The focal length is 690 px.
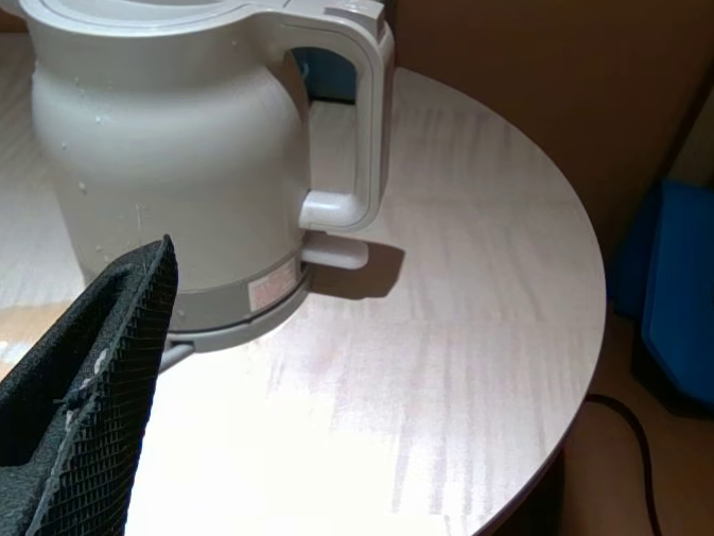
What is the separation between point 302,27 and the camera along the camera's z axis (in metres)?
0.316

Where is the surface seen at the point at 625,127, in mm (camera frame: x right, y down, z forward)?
(314, -164, 788)

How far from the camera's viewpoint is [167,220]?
339 mm

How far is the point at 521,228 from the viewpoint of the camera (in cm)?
48.7

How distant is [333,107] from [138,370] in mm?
541

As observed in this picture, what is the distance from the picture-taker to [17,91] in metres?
0.629

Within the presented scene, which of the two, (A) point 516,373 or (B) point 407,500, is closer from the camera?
(B) point 407,500

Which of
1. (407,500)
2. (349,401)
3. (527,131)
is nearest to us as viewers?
(407,500)

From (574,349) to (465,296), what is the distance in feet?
0.253

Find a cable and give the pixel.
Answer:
(655,522)

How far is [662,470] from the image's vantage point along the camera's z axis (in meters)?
0.681

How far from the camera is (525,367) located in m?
0.391

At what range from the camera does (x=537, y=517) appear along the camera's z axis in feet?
2.374

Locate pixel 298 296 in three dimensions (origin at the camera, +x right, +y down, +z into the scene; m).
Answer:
(-0.036, 0.018, 0.429)

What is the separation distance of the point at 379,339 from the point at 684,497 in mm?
444

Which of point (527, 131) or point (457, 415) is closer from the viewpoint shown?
point (457, 415)

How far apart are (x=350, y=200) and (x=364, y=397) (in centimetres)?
10.9

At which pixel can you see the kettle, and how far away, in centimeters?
(188, 126), 31.6 centimeters

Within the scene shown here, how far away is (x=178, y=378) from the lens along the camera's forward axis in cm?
39.2
